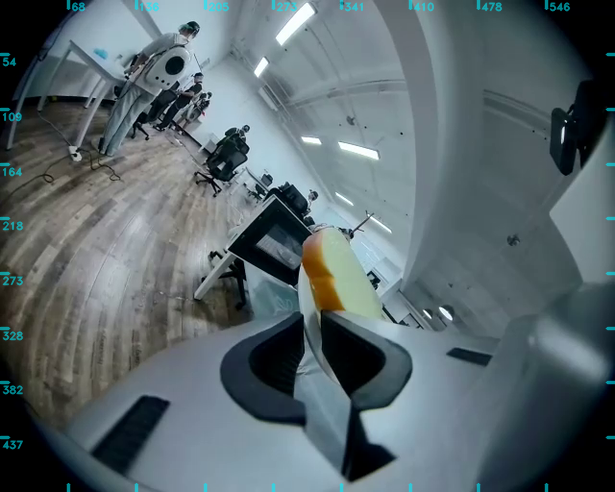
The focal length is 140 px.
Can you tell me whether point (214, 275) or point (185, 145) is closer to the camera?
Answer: Should be point (214, 275).
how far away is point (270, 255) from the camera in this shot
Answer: Approximately 54 centimeters.
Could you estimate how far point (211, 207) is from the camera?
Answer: About 212 centimeters.
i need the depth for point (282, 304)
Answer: Its depth is about 52 centimeters.
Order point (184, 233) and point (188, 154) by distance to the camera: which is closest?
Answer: Point (184, 233) is the nearer one.
